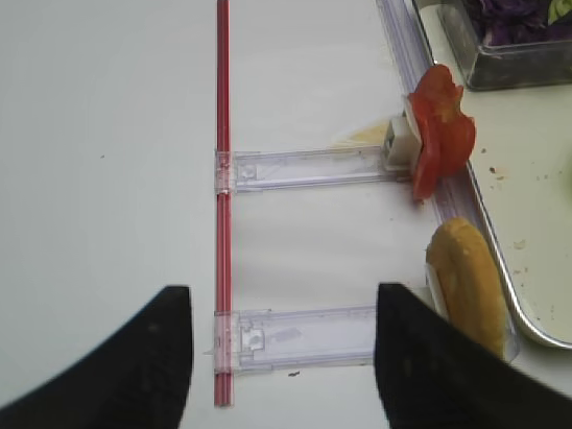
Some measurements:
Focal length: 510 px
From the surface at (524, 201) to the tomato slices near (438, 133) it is 87 millimeters.
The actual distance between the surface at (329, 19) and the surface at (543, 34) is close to 193 millimeters.
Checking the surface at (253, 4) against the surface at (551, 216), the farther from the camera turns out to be the surface at (253, 4).
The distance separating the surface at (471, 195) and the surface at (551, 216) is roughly 58 millimeters.
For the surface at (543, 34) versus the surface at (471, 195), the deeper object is the surface at (543, 34).
